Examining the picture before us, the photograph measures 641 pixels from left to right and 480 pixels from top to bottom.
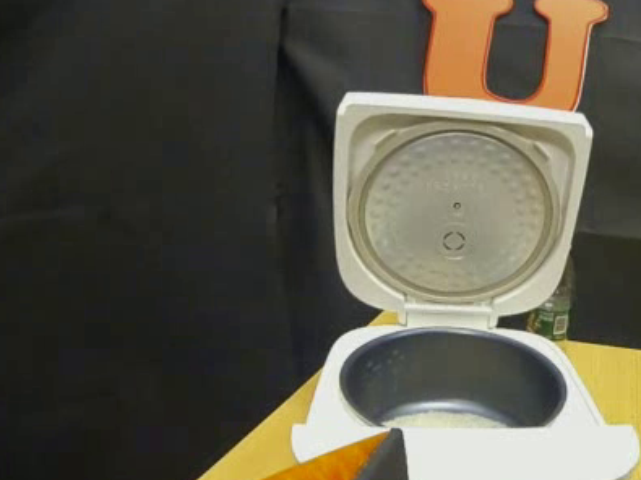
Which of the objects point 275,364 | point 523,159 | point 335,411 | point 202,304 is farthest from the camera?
point 275,364

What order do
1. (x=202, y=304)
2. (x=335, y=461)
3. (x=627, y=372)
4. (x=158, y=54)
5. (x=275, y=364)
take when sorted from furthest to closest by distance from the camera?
(x=275, y=364), (x=202, y=304), (x=158, y=54), (x=627, y=372), (x=335, y=461)

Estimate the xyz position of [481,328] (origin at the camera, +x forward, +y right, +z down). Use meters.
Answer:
(0.500, 0.158, 0.103)

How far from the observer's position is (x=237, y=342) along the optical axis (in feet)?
3.264

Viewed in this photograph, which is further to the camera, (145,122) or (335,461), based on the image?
(145,122)

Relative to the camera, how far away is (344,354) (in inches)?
17.78

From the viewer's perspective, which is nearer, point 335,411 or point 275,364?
point 335,411

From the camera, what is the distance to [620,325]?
74.5cm

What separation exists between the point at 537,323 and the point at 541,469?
0.444 metres

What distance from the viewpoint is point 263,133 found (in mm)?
928

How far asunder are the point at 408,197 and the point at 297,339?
2.229ft

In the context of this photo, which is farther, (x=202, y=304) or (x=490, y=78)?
(x=202, y=304)

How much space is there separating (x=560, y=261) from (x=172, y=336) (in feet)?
2.299

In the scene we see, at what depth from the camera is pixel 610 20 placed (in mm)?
653

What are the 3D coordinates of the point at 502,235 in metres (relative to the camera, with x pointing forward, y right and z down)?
(0.456, 0.167, -0.004)

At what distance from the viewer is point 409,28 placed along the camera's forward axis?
802mm

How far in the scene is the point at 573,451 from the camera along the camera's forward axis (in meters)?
0.246

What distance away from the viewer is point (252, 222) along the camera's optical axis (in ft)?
3.158

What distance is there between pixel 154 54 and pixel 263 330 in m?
0.600

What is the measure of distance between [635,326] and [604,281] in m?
0.110

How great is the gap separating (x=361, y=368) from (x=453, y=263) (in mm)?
145

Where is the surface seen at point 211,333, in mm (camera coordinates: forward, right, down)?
(956, -215, 191)

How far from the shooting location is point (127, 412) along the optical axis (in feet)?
2.833
